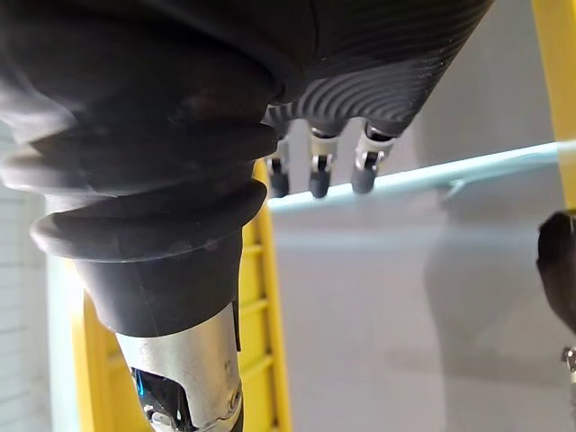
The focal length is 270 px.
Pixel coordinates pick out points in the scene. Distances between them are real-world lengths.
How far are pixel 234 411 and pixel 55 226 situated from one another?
0.080 m

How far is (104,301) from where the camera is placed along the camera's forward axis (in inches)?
2.56

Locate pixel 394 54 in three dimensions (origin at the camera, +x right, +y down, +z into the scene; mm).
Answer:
(30, -45, 71)

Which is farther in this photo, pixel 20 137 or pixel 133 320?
pixel 133 320

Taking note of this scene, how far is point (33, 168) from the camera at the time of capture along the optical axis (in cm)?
4.8

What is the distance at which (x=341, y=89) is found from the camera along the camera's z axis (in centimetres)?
8.5

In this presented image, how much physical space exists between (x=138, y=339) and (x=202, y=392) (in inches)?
1.11

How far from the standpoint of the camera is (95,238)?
55mm

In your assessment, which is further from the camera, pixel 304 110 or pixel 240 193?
pixel 304 110

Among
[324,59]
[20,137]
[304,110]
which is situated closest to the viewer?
[20,137]

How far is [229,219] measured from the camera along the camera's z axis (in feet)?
0.220

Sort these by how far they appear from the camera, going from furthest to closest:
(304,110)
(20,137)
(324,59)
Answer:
(304,110) → (324,59) → (20,137)

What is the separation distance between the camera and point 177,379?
81mm

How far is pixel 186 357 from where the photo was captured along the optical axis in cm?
8.1

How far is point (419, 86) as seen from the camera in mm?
87

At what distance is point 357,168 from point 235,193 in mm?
121

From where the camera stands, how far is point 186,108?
5.2 centimetres

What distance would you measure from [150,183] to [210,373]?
64mm

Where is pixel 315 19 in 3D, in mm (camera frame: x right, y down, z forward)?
(8, -45, 59)

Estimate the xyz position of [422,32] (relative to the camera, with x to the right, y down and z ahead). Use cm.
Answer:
(3.5, -4.8, 6.7)

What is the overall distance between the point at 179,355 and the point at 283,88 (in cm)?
7.9

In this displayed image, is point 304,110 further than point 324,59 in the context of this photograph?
Yes
